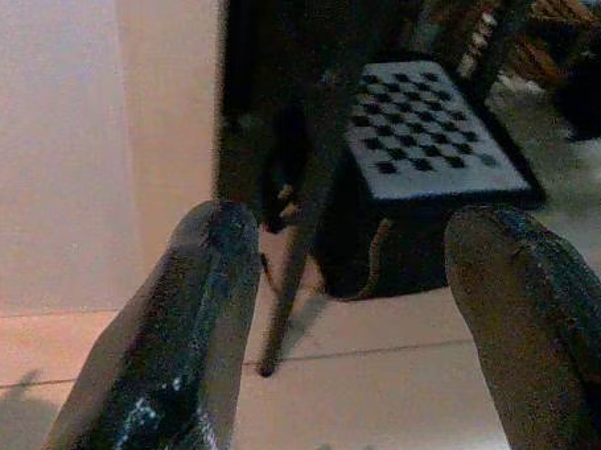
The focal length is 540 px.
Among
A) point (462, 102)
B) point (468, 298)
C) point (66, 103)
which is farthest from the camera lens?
point (462, 102)

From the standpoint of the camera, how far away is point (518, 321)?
3.04 inches

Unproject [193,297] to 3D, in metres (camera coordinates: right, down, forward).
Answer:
(-0.014, 0.009, 0.069)

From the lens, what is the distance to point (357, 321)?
3.135 feet

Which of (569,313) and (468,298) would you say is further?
(468,298)

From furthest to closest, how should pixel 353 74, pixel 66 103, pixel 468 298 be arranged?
pixel 66 103
pixel 353 74
pixel 468 298

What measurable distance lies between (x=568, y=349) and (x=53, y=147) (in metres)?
0.642

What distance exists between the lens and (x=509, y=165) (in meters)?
0.930

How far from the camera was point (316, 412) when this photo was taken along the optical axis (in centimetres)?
84.7

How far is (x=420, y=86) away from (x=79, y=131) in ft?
2.275

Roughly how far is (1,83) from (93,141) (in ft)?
0.363

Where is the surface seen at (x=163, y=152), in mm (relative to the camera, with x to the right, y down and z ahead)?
(-164, -88, 641)

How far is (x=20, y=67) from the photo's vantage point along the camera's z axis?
53.0 centimetres

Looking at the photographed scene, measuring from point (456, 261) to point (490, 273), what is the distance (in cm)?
1.7

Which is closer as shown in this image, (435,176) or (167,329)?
(167,329)

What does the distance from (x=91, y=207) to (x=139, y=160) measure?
0.361ft

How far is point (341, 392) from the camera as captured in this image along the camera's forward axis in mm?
871

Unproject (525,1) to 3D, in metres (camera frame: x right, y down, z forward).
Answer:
(0.516, -0.512, 1.179)

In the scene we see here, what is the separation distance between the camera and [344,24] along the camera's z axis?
0.403 m

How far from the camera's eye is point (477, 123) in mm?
1001

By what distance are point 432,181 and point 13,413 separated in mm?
716

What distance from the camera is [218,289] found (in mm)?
72

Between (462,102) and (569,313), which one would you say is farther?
(462,102)
